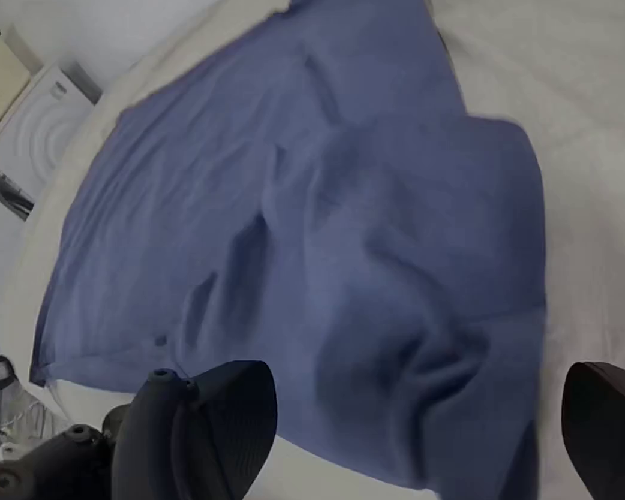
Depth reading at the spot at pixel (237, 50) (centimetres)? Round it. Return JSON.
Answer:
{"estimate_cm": 43}
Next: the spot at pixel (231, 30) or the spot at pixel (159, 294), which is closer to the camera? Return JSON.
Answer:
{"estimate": "spot at pixel (159, 294)"}
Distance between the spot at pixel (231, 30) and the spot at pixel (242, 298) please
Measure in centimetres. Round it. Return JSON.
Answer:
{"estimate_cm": 53}
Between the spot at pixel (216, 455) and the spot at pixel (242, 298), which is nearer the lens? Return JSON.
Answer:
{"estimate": "spot at pixel (216, 455)"}
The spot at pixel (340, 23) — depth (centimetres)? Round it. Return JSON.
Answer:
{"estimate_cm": 27}
